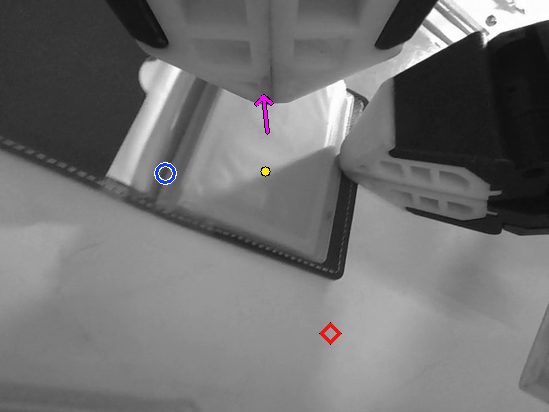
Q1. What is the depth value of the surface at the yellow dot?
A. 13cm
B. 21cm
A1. A. 13cm

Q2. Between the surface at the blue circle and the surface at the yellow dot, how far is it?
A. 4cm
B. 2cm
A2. A. 4cm

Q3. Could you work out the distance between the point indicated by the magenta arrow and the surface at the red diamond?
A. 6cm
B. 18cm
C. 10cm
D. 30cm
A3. C. 10cm

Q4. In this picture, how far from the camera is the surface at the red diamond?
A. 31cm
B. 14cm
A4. B. 14cm

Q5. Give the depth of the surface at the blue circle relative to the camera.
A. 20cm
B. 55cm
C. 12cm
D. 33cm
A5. C. 12cm

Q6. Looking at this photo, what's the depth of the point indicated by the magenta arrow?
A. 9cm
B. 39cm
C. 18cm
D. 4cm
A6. A. 9cm

